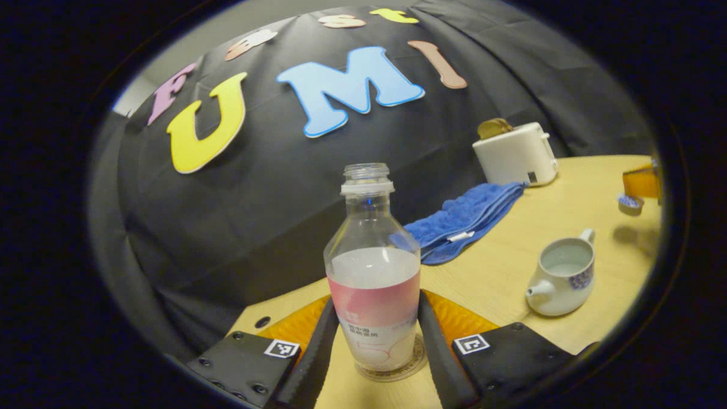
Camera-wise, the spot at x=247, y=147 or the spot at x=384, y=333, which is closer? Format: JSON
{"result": "spot at x=384, y=333"}
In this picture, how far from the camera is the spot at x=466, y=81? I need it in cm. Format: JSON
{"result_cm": 52.2}
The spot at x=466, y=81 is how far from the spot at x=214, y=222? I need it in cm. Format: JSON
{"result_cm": 101.5}
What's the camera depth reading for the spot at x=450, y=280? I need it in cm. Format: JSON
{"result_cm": 25.2}
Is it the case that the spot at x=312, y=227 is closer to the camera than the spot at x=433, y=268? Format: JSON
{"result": false}
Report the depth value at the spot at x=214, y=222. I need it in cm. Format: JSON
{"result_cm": 42.6}
